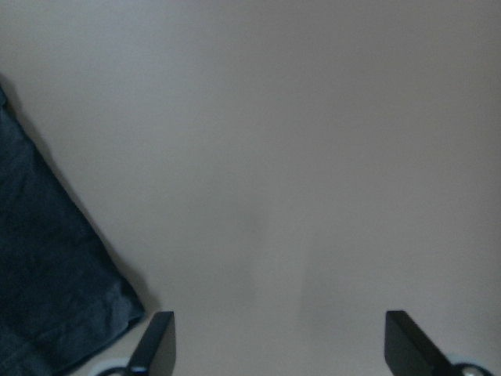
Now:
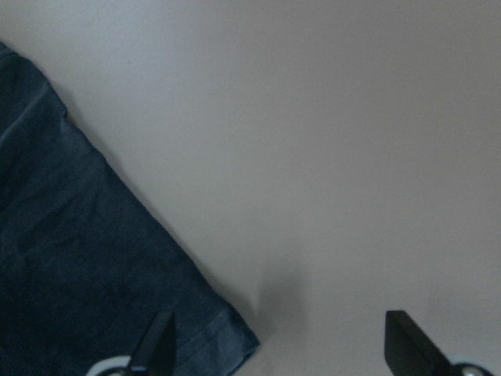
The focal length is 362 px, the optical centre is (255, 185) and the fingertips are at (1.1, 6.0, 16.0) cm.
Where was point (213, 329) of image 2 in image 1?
[109, 298]
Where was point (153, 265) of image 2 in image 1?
[65, 242]
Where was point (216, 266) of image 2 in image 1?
[121, 246]
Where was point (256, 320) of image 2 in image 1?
[146, 292]
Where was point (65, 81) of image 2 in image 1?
[9, 74]
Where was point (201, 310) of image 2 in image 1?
[100, 281]
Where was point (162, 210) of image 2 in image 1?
[82, 195]
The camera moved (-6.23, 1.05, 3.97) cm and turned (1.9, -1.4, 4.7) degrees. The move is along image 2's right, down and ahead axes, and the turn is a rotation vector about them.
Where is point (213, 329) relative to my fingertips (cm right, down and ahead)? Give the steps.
In image 1: (109, 298)
Lens distortion: small
Without the rotation = (109, 298) rotated by (-1.9, 1.4, -4.7) degrees = (128, 322)
Parallax in x = 128 - 213 = -85 px
Pixels from centre = 128 - 255 = -127 px
Depth = (focal length * move right - pixels from centre * move ahead) / parallax = (362 * (-6.23) - (-127) * 3.97) / (-85) = (-2255.26 - (-504.19)) / (-85) = -1751.07 / (-85) = 20.6 cm
Right of the camera = (x - centre x) * depth / focal length = (213 - 255) * 20.6 / 362 = -2.4 cm
Down from the camera = (y - centre y) * depth / focal length = (329 - 185) * 20.6 / 362 = 8.2 cm
Offset = (right, down, depth) - fingertips = (-2.4, 8.2, 20.6) - (1.1, 6.0, 16.0) = (-3.5, 2.2, 4.6) cm
Between the fingers? no
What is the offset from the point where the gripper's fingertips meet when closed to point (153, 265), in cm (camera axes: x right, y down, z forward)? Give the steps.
In image 1: (65, 242)
Lens distortion: small
Without the rotation = (65, 242) rotated by (-1.9, 1.4, -4.7) degrees = (81, 269)
Parallax in x = 81 - 153 = -72 px
Pixels from centre = 81 - 255 = -174 px
Depth = (focal length * move right - pixels from centre * move ahead) / parallax = (362 * (-6.23) - (-174) * 3.97) / (-72) = (-2255.26 - (-690.78)) / (-72) = -1564.48 / (-72) = 21.7 cm
Right of the camera = (x - centre x) * depth / focal length = (153 - 255) * 21.7 / 362 = -6.1 cm
Down from the camera = (y - centre y) * depth / focal length = (265 - 185) * 21.7 / 362 = 4.8 cm
Offset = (right, down, depth) - fingertips = (-6.1, 4.8, 21.7) - (1.1, 6.0, 16.0) = (-7.2, -1.2, 5.7) cm
Between the fingers? no
